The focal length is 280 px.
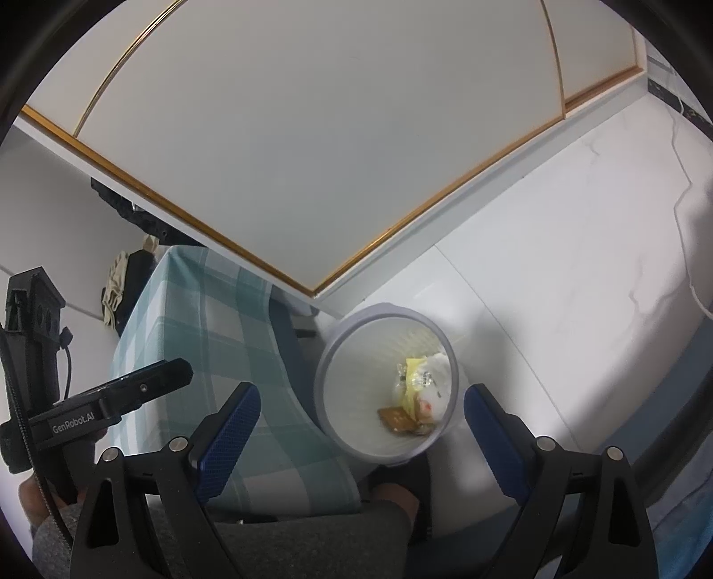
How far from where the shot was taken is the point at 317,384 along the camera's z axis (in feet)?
1.117

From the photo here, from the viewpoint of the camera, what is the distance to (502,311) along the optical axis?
0.398 m

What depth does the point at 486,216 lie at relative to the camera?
448 mm

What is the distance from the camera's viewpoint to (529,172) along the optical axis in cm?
42.2

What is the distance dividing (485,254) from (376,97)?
30.7 cm

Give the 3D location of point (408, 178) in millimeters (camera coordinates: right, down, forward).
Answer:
(77, -209, 404)

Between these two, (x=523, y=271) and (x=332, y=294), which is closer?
(x=523, y=271)

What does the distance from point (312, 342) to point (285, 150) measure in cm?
36.9

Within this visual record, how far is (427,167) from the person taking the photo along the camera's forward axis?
396 millimetres

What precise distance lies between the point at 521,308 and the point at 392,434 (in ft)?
0.920

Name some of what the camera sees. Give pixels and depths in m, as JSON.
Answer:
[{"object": "brown snack packet", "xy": [395, 419], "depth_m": 0.413}]

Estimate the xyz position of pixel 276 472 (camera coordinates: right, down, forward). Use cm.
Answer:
(-9.1, 17.9, 25.1)

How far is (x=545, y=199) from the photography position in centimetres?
39.6

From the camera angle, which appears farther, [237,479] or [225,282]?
[225,282]

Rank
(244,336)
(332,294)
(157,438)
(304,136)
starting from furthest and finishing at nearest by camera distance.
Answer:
(332,294)
(244,336)
(304,136)
(157,438)

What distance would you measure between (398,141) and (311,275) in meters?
0.274

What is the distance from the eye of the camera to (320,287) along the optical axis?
0.513 metres

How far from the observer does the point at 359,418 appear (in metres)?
0.352
